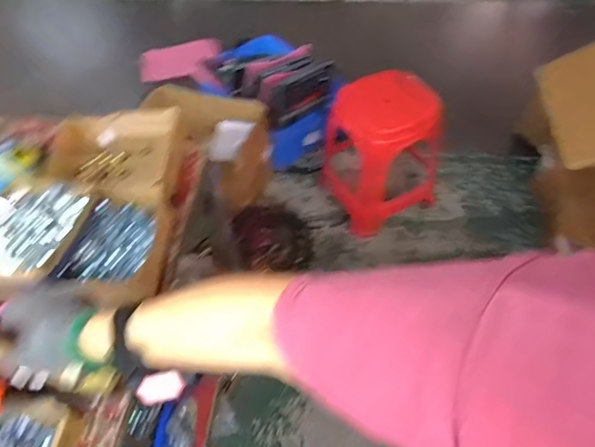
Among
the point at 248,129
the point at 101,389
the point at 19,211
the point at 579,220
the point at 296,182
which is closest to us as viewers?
the point at 101,389

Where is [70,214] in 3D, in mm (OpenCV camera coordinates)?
(-328, -13, 644)

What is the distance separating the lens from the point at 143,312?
1.266 ft

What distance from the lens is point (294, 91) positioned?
156.4 centimetres

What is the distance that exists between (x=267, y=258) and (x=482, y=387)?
4.353 feet

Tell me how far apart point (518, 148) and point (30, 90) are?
231.0cm

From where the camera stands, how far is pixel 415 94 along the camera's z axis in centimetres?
144.6

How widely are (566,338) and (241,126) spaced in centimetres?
148.7

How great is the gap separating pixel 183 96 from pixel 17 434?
1.31 metres

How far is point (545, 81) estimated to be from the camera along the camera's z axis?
133.9 centimetres

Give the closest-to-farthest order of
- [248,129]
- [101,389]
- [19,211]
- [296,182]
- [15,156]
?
1. [101,389]
2. [19,211]
3. [15,156]
4. [248,129]
5. [296,182]

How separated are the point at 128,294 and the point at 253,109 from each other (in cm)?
109.5

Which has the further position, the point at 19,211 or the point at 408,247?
the point at 408,247

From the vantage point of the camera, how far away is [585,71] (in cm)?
126.4

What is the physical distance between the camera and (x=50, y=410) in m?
0.53

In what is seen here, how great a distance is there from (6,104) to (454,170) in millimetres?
2117

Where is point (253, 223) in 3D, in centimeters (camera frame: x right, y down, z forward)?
(-15.1, -0.1, 153.3)

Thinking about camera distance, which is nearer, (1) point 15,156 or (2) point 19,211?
(2) point 19,211

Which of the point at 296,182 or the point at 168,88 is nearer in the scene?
the point at 168,88

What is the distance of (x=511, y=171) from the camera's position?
1778mm

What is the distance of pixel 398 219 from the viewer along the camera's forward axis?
161.2cm

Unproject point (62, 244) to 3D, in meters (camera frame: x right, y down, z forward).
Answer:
(-0.323, 0.028, 0.612)

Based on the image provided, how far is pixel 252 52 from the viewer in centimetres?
194.7
